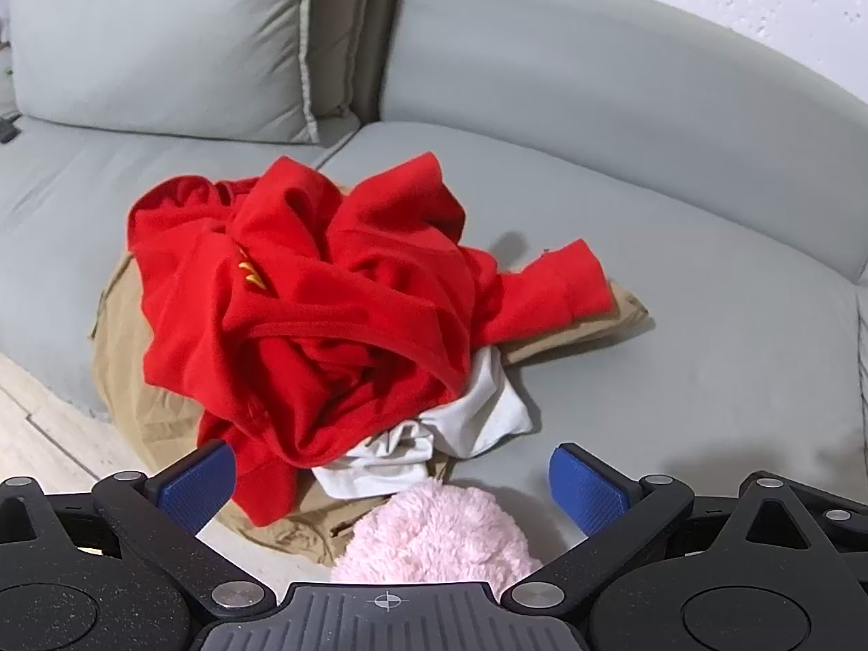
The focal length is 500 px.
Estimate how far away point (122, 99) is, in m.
0.676
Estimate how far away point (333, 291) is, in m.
0.306
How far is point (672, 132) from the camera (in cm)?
58.7
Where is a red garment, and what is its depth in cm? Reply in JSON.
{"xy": [316, 319], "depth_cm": 29.8}
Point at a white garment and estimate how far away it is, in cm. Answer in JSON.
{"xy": [384, 463], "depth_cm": 32.1}
